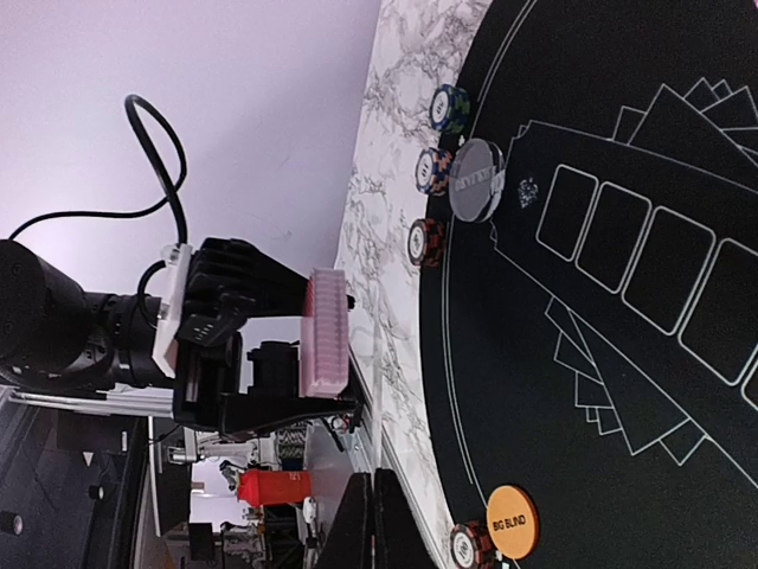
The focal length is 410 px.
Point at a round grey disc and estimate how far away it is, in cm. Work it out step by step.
Location: (475, 168)
Edge pixels: (463, 221), (483, 140)
Apparent size = √((483 − 463)² + (221 − 140)²) = 83 px
Real size ≈ 5.9 cm
Depth = focal length × real size ÷ apparent size = 410 × 5.9 ÷ 83 = 29.1 cm
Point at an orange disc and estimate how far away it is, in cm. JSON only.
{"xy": [512, 515], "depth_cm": 20.8}
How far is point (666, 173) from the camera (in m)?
0.14
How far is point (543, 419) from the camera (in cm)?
20.3
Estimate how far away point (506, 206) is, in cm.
25.0
